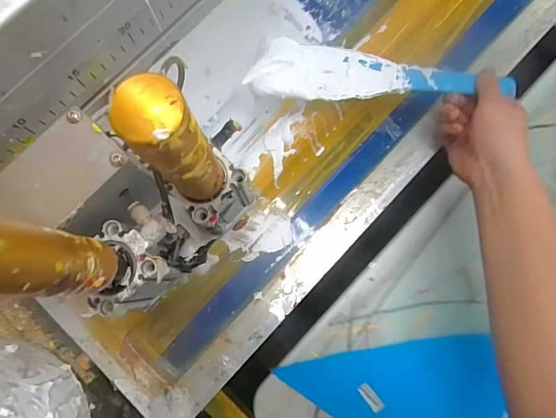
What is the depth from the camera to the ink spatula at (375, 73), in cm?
45.6
